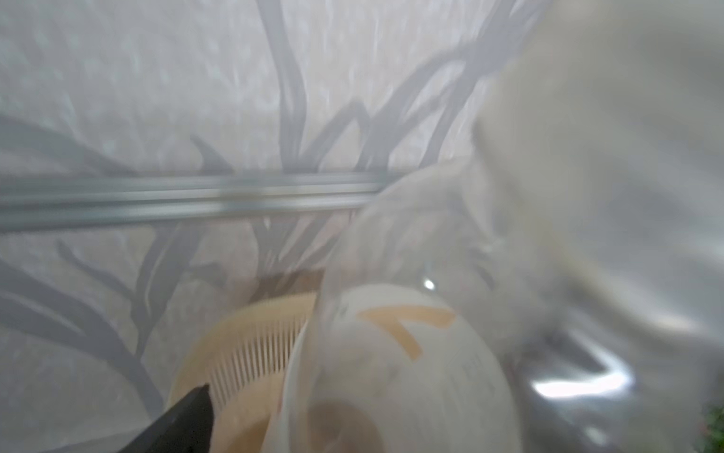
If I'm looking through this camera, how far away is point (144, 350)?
41.3 cm
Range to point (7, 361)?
36.1 cm
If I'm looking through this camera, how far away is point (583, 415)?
37.1 cm
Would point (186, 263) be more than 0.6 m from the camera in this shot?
nope
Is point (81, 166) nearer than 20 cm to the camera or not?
nope
